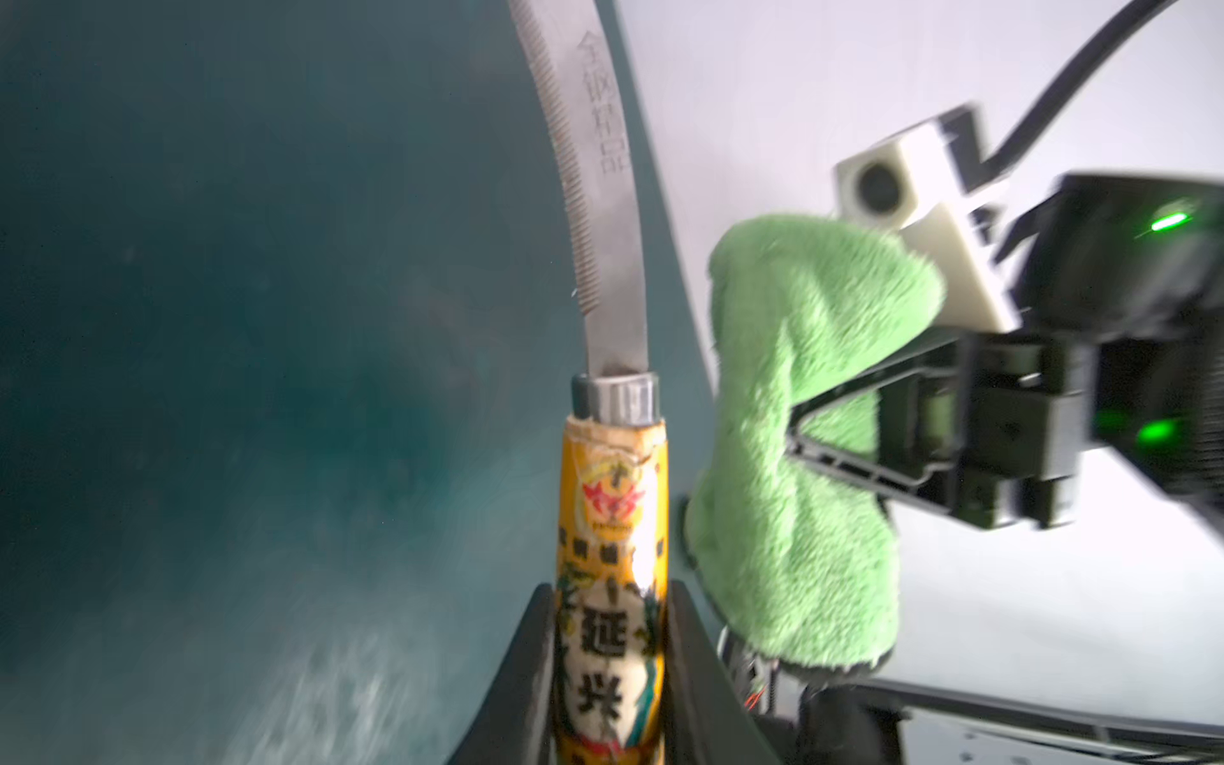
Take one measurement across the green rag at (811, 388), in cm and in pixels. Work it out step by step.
Real size ≈ 13.5 cm
Edge pixels: (773, 658), (835, 219)
Size in the image = √((835 - 773)² + (658 - 219)²) = 443 px
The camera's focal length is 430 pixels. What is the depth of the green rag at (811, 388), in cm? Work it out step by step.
Depth = focal length × real size / size in the image = 430 × 13.5 / 443 = 13.1 cm
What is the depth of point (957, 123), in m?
0.174
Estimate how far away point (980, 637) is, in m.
0.547
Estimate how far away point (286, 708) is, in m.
0.132
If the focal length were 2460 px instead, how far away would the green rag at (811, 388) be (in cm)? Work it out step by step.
Depth = focal length × real size / size in the image = 2460 × 13.5 / 443 = 75.0 cm
